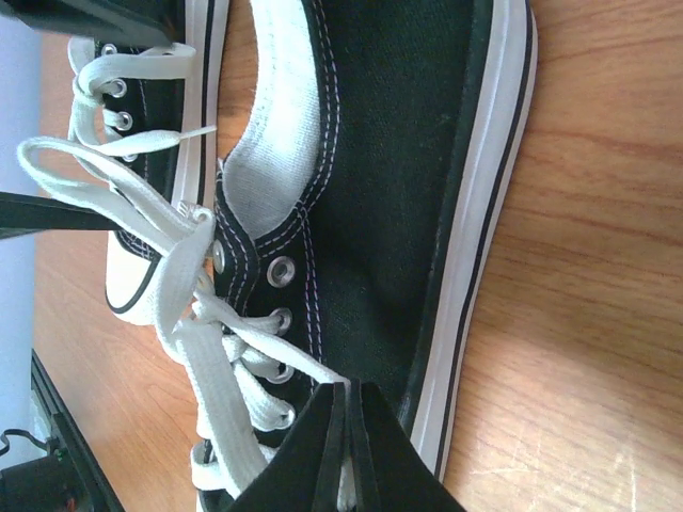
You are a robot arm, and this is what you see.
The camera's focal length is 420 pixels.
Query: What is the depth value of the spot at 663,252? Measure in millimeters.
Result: 94 mm.
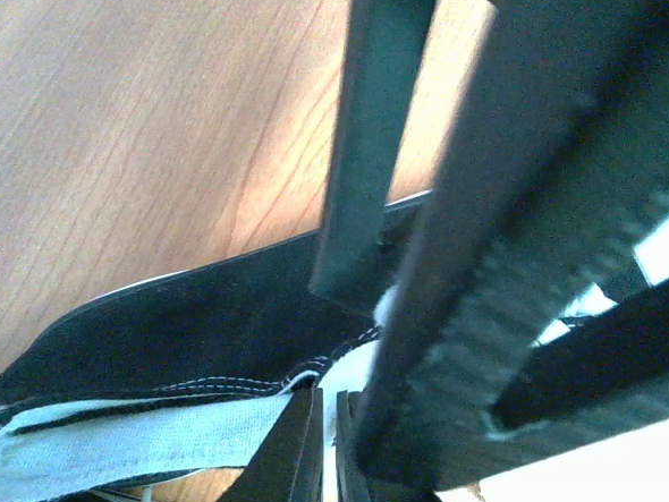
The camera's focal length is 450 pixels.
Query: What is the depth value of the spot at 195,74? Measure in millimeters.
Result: 188 mm.
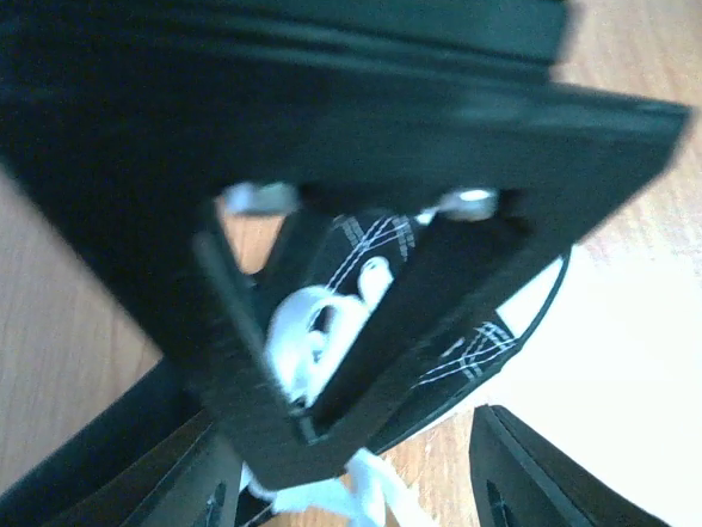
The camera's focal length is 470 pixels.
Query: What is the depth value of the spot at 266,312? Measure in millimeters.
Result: 121 mm.
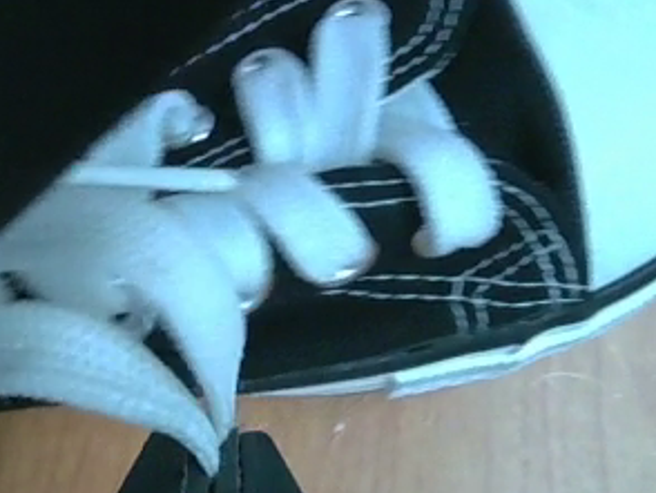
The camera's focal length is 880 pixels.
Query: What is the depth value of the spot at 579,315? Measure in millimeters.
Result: 139 mm.
